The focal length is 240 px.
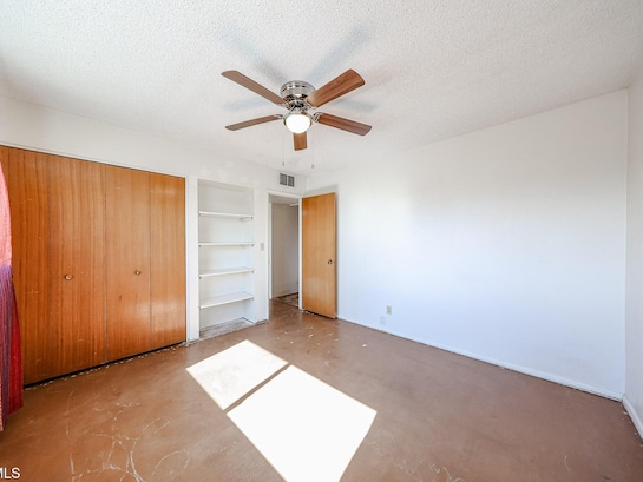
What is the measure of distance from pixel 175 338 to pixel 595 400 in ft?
13.5

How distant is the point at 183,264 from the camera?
293cm

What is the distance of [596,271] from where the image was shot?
2130 millimetres

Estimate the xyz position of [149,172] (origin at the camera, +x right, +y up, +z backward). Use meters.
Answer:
(-1.96, 0.77, -2.65)

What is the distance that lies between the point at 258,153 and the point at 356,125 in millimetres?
1748

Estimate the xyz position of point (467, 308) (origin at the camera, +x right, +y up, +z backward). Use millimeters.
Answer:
(1629, -761, -2759)

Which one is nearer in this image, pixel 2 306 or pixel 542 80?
pixel 2 306

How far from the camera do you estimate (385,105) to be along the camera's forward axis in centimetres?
216

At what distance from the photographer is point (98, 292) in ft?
7.62

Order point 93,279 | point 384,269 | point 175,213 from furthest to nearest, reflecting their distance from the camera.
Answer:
point 384,269 → point 175,213 → point 93,279

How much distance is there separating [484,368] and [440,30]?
2904mm

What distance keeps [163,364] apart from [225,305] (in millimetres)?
1295

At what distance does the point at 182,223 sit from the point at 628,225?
4.26 meters

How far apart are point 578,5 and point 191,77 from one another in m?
2.31

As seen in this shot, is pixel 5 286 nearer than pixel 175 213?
Yes

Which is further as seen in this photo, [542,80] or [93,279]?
[93,279]

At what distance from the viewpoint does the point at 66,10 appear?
1225 mm

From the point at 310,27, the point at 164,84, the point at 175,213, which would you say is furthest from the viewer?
the point at 175,213

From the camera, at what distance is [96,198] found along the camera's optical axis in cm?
230

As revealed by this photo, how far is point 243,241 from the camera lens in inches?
149

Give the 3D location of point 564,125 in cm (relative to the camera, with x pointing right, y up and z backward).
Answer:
(214, 102, -224)

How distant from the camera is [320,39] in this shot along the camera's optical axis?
144 cm

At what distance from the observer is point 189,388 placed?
2.06m
